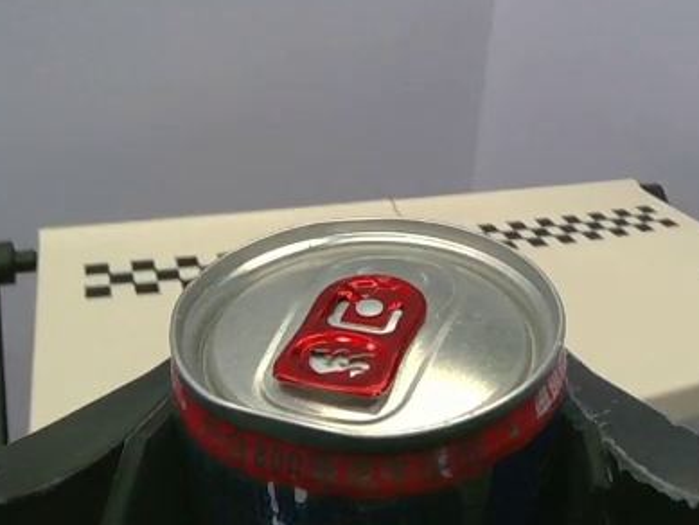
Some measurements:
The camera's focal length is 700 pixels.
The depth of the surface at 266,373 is 87 millimetres.
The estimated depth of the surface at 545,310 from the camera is 94 millimetres.
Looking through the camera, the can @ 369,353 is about 87 millimetres away.
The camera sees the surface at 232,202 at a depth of 718 millimetres.
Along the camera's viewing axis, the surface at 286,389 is 84 millimetres out.
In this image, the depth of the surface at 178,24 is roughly 617 millimetres.
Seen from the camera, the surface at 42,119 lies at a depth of 604 millimetres.
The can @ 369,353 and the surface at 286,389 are 11 millimetres apart.
